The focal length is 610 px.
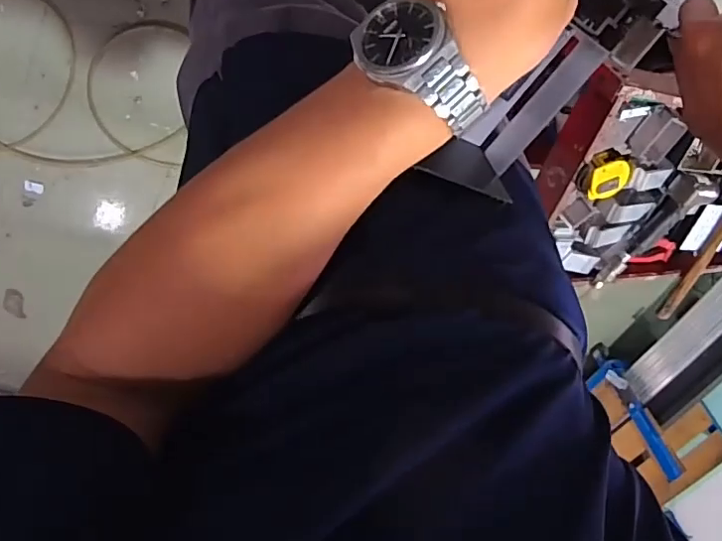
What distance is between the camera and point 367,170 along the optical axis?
0.25 m

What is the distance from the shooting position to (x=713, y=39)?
0.23 metres

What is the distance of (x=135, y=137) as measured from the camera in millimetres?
1290

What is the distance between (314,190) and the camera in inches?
9.73

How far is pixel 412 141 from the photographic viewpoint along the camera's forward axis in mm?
251

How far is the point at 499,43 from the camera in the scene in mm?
241

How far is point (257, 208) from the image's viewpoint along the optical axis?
244mm

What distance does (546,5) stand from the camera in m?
0.24

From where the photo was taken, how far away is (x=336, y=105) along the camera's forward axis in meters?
0.25
